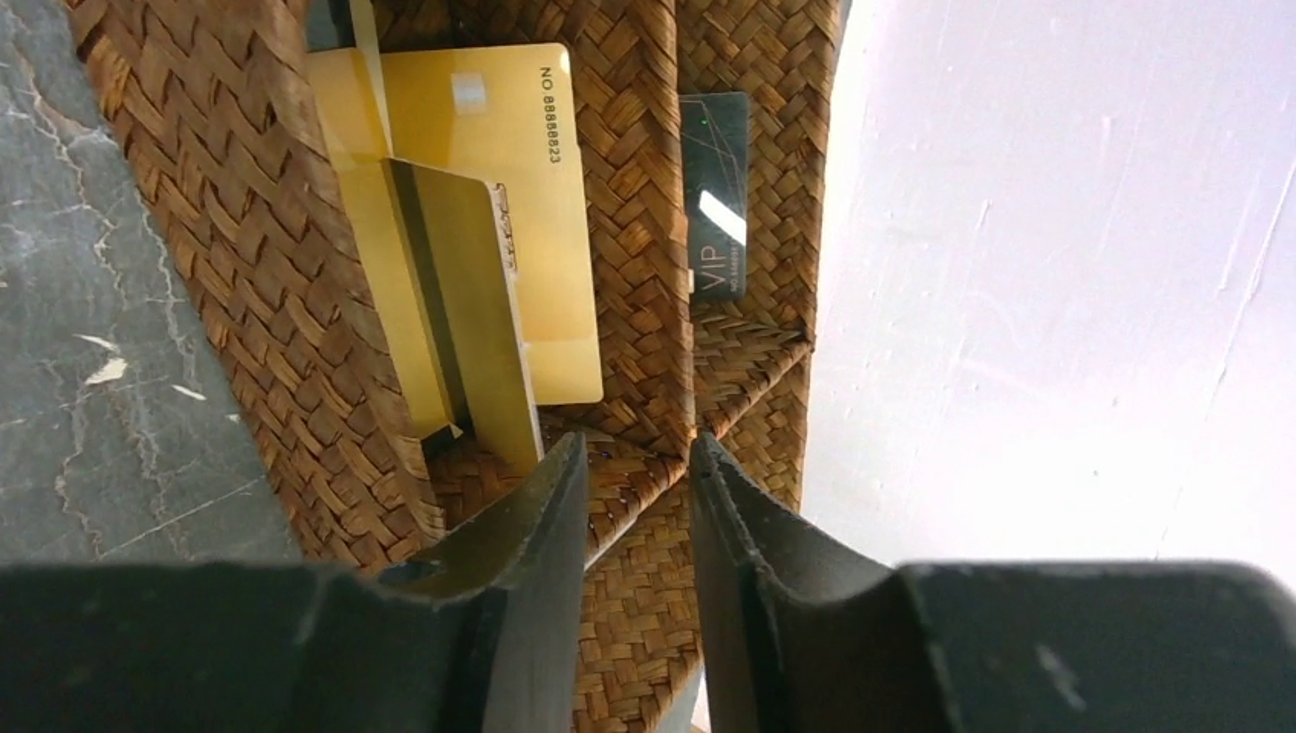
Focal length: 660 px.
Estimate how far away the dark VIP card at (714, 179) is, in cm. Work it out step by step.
Real size ≈ 8.3 cm
Edge pixels: (714, 93), (714, 300)
Size in pixels = 300 - 93 = 207 px
Depth = focal length * real size / size in pixels = 660 * 8.3 / 207 = 26.5 cm
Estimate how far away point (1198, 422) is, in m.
0.35
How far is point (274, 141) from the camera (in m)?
0.10
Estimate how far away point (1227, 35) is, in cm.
33.6
